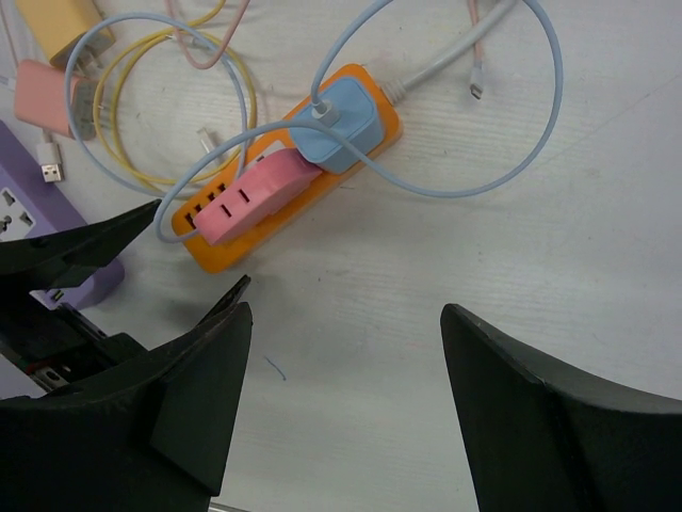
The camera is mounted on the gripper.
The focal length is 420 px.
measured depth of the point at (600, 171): 9.8 inches.
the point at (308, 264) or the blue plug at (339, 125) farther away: The point at (308, 264).
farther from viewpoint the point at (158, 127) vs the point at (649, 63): The point at (158, 127).
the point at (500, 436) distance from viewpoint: 3.6 inches.
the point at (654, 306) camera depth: 10.1 inches.
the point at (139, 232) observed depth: 10.6 inches.
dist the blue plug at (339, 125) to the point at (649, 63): 7.1 inches.
